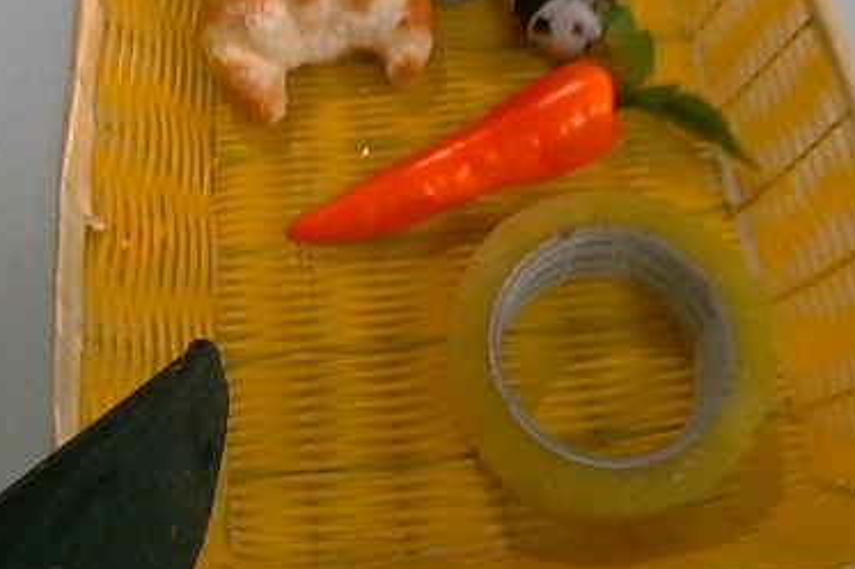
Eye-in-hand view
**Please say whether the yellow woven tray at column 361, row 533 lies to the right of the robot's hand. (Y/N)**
N

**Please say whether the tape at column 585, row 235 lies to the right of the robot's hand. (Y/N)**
Y

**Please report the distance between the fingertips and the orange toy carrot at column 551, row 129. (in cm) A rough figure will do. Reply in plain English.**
The distance from the fingertips to the orange toy carrot at column 551, row 129 is 26 cm.

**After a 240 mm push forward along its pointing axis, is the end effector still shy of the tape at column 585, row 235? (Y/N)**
N

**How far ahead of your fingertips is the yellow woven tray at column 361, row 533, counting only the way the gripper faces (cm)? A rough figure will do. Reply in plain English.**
Moving straight along its axis, the tool tip reaches the level of the yellow woven tray at column 361, row 533 after 14 cm.

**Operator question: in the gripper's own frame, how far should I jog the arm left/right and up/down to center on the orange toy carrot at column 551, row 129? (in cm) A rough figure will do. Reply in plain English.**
The sideways and vertical offset from the gripper's axis to the orange toy carrot at column 551, row 129 is 1 cm to the right and 9 cm down.

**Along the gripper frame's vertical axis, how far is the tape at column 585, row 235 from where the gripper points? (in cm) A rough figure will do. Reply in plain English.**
For the arm to point straight at the tape at column 585, row 235, its up/down shift in the gripper frame is 10 cm down.

